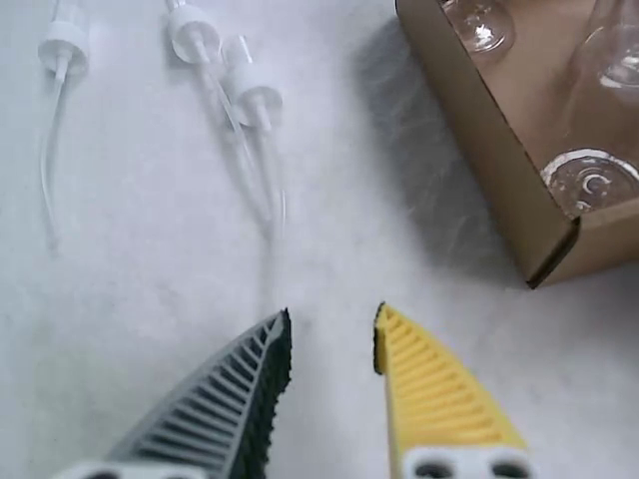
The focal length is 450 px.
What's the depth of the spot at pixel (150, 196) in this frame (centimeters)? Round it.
20
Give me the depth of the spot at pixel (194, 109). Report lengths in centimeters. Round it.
22
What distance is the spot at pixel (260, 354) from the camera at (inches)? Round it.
5
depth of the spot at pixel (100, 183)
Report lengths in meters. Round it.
0.21
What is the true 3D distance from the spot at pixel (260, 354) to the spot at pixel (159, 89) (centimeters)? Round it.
16
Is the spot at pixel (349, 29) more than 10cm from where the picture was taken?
yes
